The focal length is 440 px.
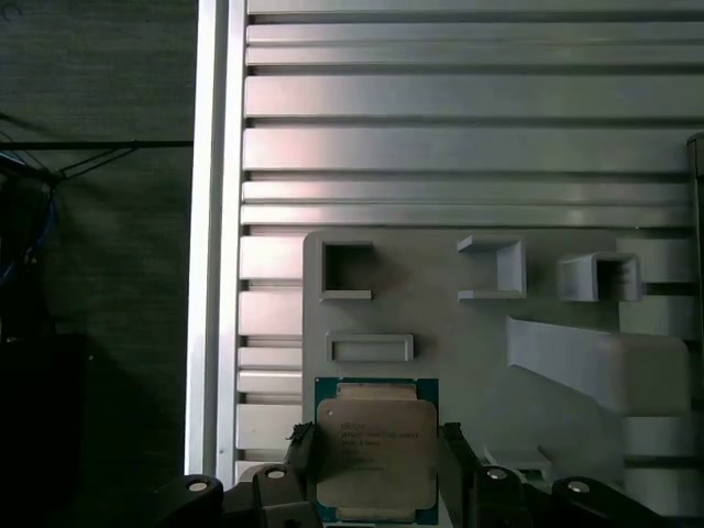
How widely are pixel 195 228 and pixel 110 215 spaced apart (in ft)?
3.426

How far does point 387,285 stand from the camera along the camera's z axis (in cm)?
30.4

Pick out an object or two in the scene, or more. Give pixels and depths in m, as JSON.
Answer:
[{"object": "grey fixture plate", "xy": [440, 319], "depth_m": 0.301}, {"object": "cpu", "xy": [376, 451], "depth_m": 0.152}, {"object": "ribbed metal table", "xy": [462, 144], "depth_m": 0.314}]

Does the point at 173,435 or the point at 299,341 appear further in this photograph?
the point at 173,435

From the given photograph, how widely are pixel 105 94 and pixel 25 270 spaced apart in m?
0.536

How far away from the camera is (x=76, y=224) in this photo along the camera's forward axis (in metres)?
1.199

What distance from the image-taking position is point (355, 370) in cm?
29.7

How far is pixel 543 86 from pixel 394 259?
6.59 inches

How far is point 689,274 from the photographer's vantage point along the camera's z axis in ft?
0.992

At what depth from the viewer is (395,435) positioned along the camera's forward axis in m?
0.152

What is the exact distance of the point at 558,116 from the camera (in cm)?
31.3

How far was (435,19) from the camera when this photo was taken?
321 millimetres

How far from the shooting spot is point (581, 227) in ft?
1.010

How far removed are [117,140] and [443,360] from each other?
1.242 meters

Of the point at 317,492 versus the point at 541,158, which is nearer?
the point at 317,492

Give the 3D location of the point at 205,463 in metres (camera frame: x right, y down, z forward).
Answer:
(-0.103, 0.138, 0.307)

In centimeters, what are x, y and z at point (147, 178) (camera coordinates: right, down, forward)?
(-55.8, -24.8, 120.0)

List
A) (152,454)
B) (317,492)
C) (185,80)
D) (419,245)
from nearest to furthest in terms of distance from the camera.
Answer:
(317,492) < (419,245) < (152,454) < (185,80)
